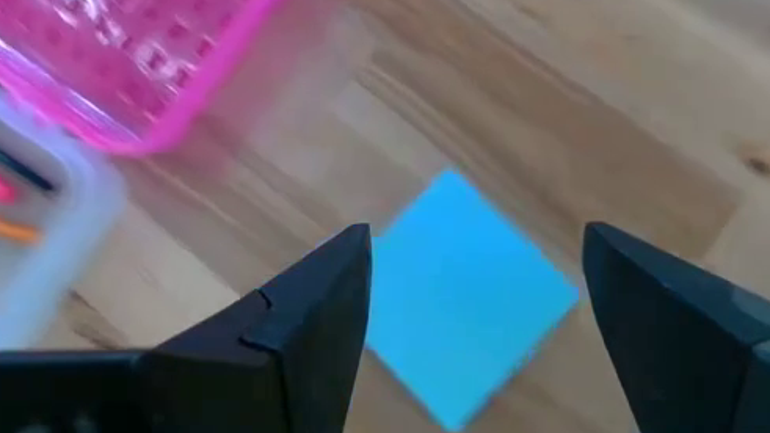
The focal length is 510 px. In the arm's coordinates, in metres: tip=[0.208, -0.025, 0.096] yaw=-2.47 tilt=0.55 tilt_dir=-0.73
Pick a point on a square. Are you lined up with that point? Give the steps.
Square: at (468, 300)
Spot straight below the gripper: (486, 248)
Offset right in the picture ~ -0.008 m
Offset up in the picture ~ -0.022 m
Picture right, in the arm's axes = (cos(yaw), sin(yaw)) = (cos(-2.47), sin(-2.47)) = (-0.783, -0.622)
Picture up, in the arm's axes = (-sin(yaw), cos(yaw)) = (0.622, -0.783)
Move = offset right * picture right + offset up * picture up = -0.008 * (-0.783, -0.622) + (-0.022) * (0.622, -0.783) = (-0.007, 0.022) m
Goal = tip + move = (0.208, -0.025) + (-0.007, 0.022) = (0.201, -0.003) m
Length of the move = sqrt((-0.007)**2 + 0.022**2) = 0.023 m
Lined up (within 0.02 m)? 0.023 >= 0.02, so no
